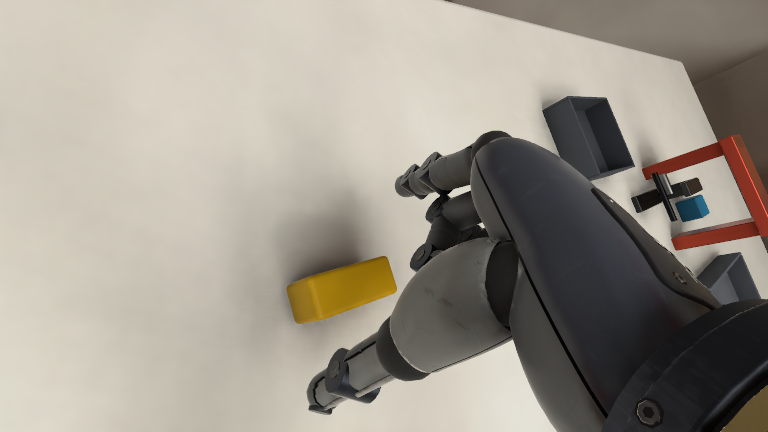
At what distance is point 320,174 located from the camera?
0.264 m

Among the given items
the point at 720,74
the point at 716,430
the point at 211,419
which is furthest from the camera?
the point at 720,74

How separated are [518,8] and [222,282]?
6.040 ft

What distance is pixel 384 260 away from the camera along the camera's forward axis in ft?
0.764

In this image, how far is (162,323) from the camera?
0.188m

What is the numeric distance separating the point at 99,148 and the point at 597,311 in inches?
8.93

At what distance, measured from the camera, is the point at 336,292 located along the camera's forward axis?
0.683 ft

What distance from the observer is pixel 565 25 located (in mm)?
1518

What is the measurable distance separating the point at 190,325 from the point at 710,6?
164.4 cm

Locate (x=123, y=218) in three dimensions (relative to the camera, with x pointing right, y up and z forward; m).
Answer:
(-0.130, -0.001, 0.191)

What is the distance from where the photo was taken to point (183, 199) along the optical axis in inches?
8.26

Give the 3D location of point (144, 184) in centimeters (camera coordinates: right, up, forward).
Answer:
(-12.5, 1.7, 20.1)

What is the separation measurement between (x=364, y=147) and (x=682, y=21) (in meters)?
1.483

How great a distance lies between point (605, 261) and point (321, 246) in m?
0.191

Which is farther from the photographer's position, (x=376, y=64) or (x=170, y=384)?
(x=376, y=64)

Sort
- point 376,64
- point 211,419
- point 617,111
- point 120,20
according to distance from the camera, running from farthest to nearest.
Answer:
point 617,111
point 376,64
point 120,20
point 211,419

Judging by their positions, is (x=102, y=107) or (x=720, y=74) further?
(x=720, y=74)

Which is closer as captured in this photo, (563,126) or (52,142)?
(52,142)

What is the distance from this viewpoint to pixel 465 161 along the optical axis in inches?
5.78

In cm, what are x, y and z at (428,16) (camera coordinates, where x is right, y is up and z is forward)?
(4.6, 20.4, 39.3)

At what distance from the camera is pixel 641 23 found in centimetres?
132.7

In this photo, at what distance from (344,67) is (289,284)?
0.589 feet

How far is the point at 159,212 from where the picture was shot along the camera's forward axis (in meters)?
0.201
